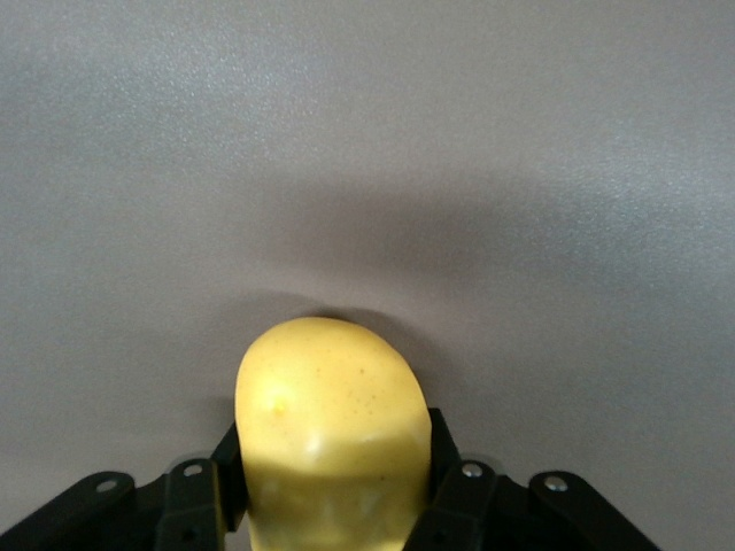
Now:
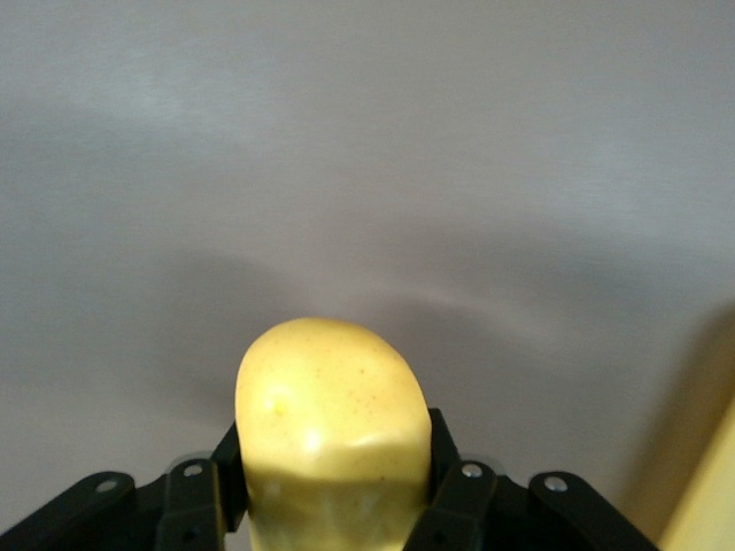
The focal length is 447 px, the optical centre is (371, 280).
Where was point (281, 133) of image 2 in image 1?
[637, 236]
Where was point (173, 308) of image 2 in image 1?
hidden
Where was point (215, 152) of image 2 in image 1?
[531, 260]
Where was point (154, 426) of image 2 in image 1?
out of view
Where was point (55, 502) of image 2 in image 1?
on the gripper
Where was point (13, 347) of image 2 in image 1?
hidden
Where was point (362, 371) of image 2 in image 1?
moved
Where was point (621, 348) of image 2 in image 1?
out of view
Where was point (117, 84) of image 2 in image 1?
[392, 158]
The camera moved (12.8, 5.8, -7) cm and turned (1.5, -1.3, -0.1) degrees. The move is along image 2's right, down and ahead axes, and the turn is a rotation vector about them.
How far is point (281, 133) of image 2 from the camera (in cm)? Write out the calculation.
Match in image 1: (637, 236)
Lens distortion: small
With the camera's turn undone = (637, 236) rotated by (-1.5, 1.3, 0.1) degrees = (650, 248)
Shift in x = 650 - 281 = 369 px
Pixels from centre = 650 - 371 = 279 px
Depth = (focal length * move right - pixels from centre * move ahead) / shift = (447 * 12.8 - 279 * (-7)) / 369 = (5721.6 - (-1953)) / 369 = 7674.6 / 369 = 20.8 cm
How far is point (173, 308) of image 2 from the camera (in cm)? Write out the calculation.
Match in image 1: hidden, so can't triangulate
Depth by eye ≈ 22.6 cm
